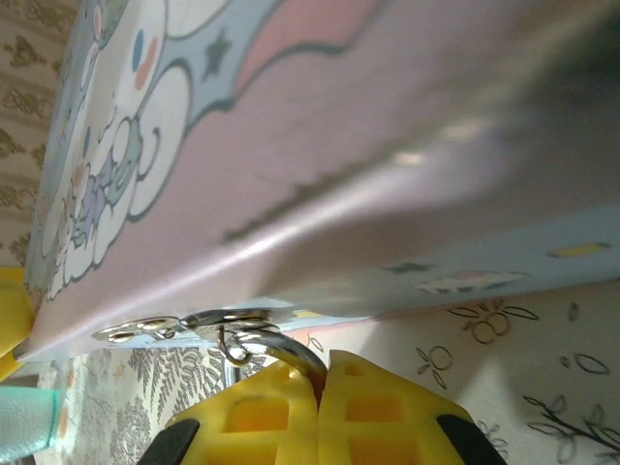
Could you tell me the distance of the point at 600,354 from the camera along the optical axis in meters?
0.07

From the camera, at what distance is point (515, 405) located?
78 millimetres

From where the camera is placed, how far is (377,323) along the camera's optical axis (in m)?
0.11

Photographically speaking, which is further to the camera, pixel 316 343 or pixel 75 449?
pixel 75 449

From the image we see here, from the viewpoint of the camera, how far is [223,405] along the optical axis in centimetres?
6.9

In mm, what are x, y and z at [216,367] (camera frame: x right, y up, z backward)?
(-43, -60, -167)

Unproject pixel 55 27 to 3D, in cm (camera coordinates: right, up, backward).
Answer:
(-40.0, 31.9, -58.2)

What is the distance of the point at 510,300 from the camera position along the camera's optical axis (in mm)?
83

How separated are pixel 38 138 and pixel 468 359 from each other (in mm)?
675

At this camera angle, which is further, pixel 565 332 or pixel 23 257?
pixel 23 257

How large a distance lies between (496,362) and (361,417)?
33mm

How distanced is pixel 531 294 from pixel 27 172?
0.67 m

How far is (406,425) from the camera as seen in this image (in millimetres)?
62

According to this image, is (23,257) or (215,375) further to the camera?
(23,257)

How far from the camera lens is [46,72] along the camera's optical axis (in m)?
0.57

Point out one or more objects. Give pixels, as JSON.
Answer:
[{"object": "hasp", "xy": [165, 327]}, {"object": "pale blue cartoon tin", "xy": [339, 145]}]

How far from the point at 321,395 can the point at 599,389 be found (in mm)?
51

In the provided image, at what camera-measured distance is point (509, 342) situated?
8.1 centimetres
